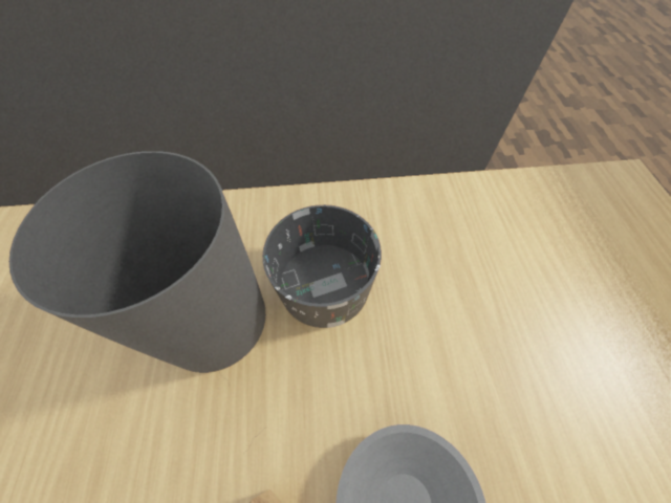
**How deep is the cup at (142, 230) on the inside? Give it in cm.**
about 12.7 cm

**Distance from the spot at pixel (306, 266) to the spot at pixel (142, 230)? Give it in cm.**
about 12.6 cm

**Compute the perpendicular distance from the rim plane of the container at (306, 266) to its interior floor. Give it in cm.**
about 5.0 cm

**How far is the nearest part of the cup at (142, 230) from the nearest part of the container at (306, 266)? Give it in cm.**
about 0.7 cm

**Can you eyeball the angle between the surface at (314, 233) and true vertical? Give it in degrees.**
about 4°

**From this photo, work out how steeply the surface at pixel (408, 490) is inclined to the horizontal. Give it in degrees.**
about 0°

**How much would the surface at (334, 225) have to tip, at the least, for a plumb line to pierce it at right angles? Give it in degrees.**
about 86°

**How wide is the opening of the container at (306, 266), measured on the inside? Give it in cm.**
about 8.0 cm

